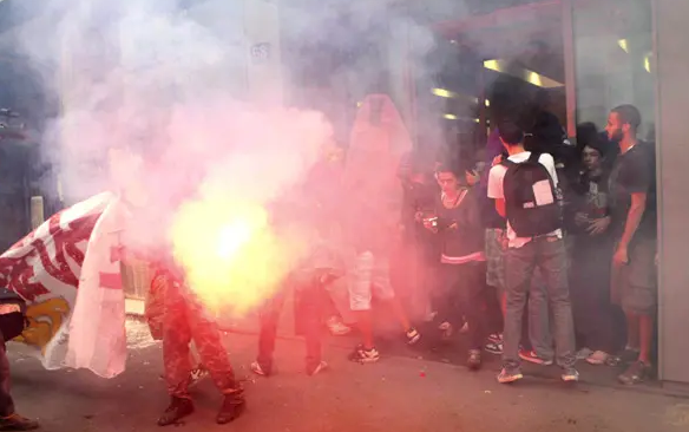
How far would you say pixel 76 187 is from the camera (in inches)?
218

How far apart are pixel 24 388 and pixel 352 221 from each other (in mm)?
2676

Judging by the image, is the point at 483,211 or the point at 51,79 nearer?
the point at 483,211

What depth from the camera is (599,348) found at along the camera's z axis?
4276 millimetres

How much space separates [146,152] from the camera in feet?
12.6

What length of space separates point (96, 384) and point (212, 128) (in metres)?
2.06

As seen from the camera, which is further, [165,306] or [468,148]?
[468,148]

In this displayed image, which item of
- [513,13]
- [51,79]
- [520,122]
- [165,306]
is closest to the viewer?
[165,306]

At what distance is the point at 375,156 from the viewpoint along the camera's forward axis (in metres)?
4.84

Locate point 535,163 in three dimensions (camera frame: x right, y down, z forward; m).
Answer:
(1.21, -0.33, 3.68)

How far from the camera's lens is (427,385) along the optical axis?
381cm

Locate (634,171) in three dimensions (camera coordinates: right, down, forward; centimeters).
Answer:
(187, -29, 378)

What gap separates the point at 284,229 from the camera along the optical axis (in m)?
4.15

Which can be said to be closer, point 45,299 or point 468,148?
point 45,299

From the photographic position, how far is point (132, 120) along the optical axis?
4.54 metres

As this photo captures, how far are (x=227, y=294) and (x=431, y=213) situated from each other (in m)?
1.77

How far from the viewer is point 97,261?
3636 millimetres

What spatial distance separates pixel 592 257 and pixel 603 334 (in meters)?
0.57

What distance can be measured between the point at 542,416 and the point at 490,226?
1.39 meters

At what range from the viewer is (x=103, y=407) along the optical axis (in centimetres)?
364

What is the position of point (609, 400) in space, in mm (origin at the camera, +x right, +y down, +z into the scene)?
(1562, 1089, 3479)

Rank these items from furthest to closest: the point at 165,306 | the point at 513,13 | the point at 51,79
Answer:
1. the point at 51,79
2. the point at 513,13
3. the point at 165,306

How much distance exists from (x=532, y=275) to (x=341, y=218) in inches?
56.5
